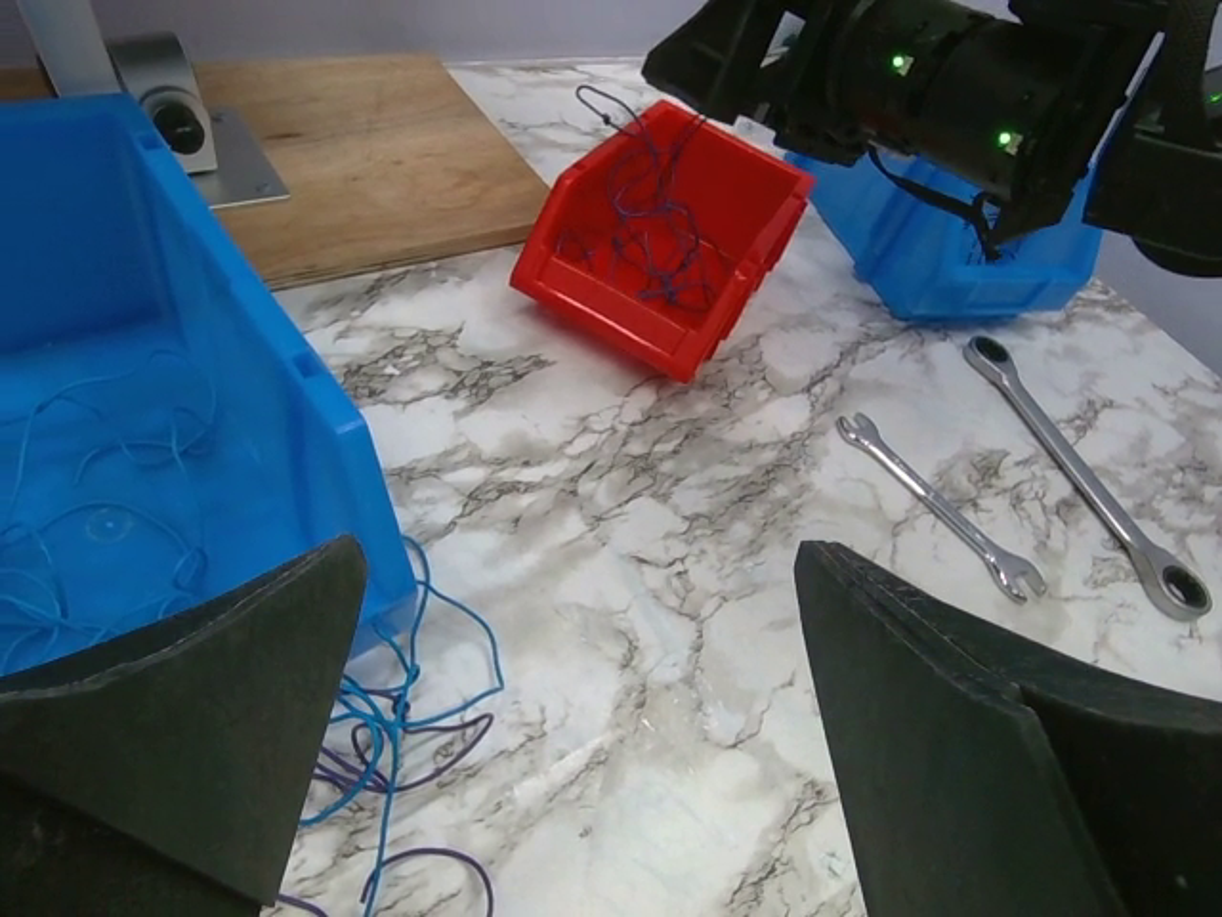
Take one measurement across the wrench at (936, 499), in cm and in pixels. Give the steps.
Actual span ~ 14.4 cm
Endpoints: (854, 420), (1035, 595)
Span in pixels = sqrt((1035 - 854)**2 + (595 - 420)**2) = 252 px
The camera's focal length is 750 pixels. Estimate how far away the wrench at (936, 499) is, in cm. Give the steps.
Distance from the camera = focal length * actual span / span in pixels = 750 * 14.4 / 252 = 42.9 cm
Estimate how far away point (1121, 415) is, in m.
0.555
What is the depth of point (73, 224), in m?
0.318
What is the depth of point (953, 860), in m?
0.084
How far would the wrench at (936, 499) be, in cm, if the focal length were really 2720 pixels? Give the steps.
Distance from the camera = focal length * actual span / span in pixels = 2720 * 14.4 / 252 = 155.4 cm
